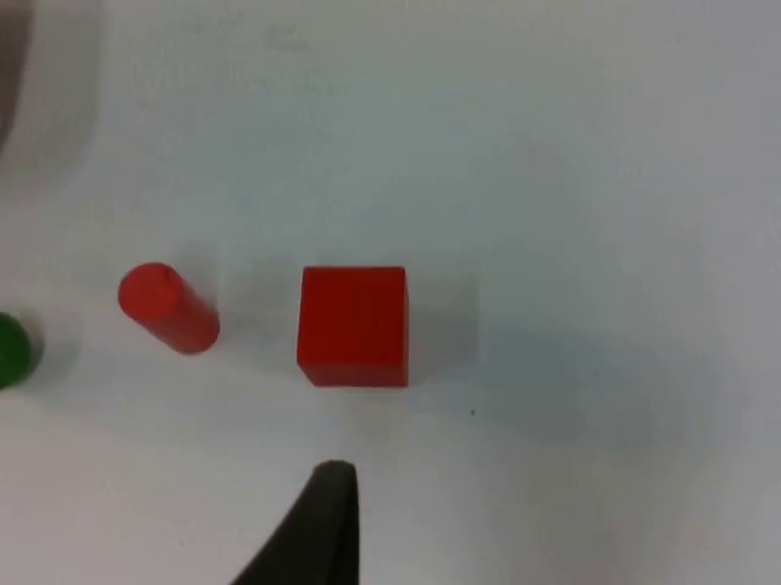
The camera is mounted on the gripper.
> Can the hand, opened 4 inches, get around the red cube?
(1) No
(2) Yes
2
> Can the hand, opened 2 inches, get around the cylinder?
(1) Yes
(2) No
1
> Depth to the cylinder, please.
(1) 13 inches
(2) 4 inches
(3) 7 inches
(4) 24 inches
1
